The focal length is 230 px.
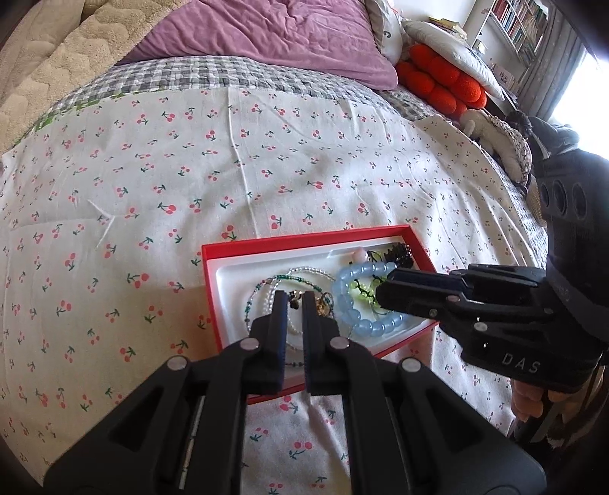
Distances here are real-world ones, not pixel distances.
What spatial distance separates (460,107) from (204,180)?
38.31 inches

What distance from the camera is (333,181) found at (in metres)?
0.263

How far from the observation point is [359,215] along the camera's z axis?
263 millimetres

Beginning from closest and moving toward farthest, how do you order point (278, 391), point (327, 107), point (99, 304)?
point (278, 391)
point (99, 304)
point (327, 107)

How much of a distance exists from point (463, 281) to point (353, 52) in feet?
2.207

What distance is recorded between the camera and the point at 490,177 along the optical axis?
0.395m

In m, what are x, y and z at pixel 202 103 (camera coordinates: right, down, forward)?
(-0.123, -0.181, 0.257)

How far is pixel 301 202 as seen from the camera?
0.781 feet

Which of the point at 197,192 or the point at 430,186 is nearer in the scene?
the point at 197,192

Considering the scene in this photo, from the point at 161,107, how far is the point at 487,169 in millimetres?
650

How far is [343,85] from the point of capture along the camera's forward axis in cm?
43.7

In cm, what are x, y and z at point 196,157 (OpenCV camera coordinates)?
(-10.8, -9.1, 23.1)

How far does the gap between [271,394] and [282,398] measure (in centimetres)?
9.7

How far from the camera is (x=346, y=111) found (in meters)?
0.354

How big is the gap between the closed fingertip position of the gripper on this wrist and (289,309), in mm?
20

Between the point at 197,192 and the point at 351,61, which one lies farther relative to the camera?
the point at 351,61

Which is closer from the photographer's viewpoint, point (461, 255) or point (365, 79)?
point (461, 255)

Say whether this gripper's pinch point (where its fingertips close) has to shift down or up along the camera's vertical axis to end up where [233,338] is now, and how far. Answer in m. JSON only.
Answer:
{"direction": "down", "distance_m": 0.022}

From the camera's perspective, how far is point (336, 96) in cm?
38.2

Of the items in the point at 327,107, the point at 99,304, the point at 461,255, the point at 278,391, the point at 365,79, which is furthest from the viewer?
the point at 365,79

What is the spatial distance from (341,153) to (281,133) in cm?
8.9

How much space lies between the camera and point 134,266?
0.149m

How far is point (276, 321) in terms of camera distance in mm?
93

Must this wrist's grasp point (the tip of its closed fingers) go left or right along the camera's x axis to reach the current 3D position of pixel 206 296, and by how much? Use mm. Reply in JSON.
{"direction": "left", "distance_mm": 68}

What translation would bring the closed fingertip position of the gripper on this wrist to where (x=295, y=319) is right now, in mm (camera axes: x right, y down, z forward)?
(1, 16, 14)

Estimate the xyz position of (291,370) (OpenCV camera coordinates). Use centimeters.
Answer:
(-0.2, 7.4, 11.9)

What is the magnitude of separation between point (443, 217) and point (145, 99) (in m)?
0.475
